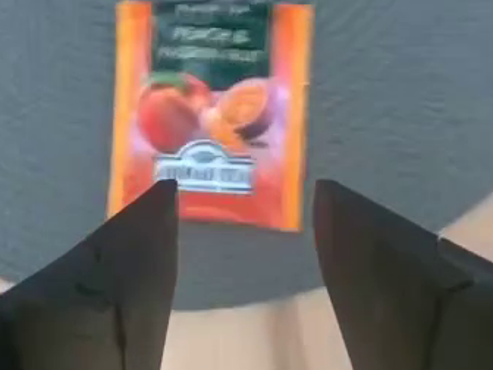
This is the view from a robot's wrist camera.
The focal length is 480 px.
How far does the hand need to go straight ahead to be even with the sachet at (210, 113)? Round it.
2 inches
